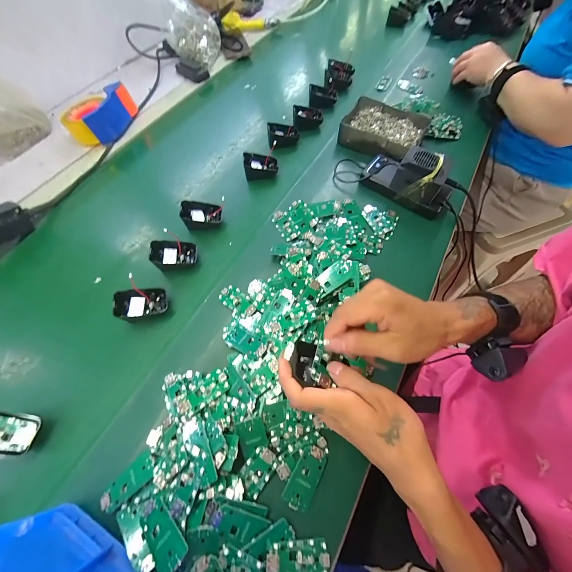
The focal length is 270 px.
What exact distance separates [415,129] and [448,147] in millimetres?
102

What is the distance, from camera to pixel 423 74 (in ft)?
2.321

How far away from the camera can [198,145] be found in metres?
0.826

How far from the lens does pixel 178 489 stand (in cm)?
28.4

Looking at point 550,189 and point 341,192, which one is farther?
point 550,189

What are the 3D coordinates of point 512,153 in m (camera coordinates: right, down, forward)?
(0.538, -0.314, 0.636)

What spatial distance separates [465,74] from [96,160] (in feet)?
2.823

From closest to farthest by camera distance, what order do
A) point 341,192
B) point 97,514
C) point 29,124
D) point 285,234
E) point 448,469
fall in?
point 97,514 < point 448,469 < point 285,234 < point 341,192 < point 29,124

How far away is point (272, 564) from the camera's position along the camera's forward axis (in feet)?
0.881

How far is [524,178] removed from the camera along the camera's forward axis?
626mm

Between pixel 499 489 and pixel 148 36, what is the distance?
4.053ft

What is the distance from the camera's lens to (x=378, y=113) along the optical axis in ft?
1.881

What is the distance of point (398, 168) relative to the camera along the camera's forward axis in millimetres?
450

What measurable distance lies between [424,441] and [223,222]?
431 millimetres

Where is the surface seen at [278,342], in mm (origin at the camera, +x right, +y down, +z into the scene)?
(-10, 75, 358)

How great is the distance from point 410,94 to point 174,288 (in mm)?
721

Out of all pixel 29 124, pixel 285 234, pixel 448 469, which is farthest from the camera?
pixel 29 124

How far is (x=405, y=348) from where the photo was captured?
9.47 inches

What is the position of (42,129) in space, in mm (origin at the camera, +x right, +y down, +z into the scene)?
(-562, -361, 619)

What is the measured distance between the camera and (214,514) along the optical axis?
275 mm

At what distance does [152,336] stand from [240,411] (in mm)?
192

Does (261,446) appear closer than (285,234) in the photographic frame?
Yes

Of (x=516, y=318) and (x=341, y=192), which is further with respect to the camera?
(x=341, y=192)
